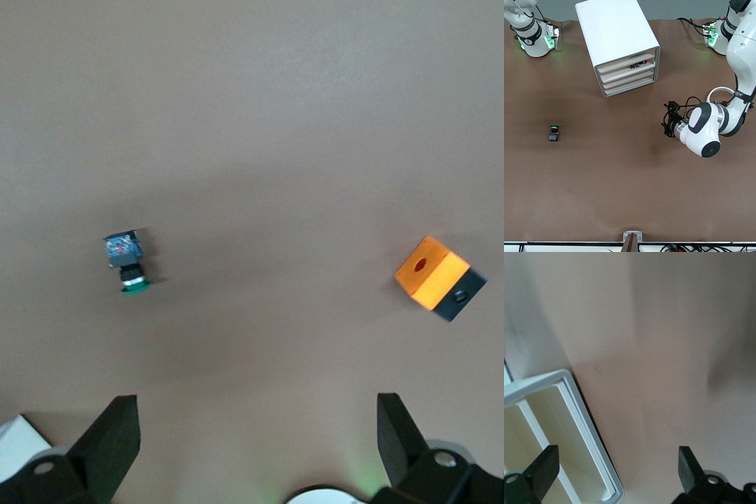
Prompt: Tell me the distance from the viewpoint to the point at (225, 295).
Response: 56.7 centimeters

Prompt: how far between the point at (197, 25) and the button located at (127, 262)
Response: 29.3 centimeters

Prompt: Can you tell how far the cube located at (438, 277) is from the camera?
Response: 47.2 centimeters

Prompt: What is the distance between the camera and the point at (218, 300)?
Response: 56.9 centimeters

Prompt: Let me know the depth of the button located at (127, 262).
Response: 52.7 centimeters

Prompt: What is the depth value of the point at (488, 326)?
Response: 56.9 centimeters

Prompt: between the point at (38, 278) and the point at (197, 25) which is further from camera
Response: the point at (38, 278)

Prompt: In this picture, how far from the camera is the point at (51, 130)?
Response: 50.7 centimeters

